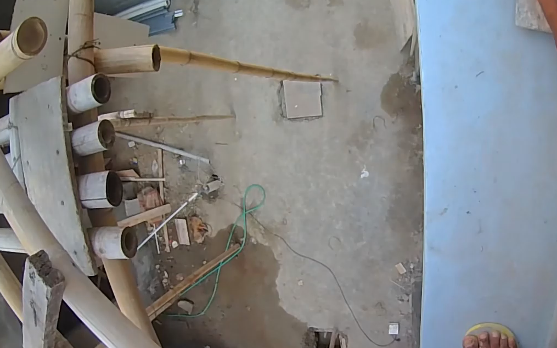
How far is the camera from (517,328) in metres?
0.48

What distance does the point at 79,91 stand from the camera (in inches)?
22.33

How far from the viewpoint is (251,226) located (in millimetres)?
4399

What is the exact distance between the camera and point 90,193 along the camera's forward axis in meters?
0.60

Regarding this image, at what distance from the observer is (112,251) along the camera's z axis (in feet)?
2.02

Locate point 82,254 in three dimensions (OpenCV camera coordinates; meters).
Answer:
(-0.416, 0.151, 0.603)

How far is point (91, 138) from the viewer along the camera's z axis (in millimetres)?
587

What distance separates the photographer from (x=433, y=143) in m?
0.50

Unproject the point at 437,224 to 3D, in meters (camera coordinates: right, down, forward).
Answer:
(0.262, 0.083, 0.513)

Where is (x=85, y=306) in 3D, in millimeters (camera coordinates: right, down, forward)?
(-303, 185, 424)

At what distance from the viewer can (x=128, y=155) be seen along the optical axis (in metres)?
4.49

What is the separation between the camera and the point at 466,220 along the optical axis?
1.616 ft
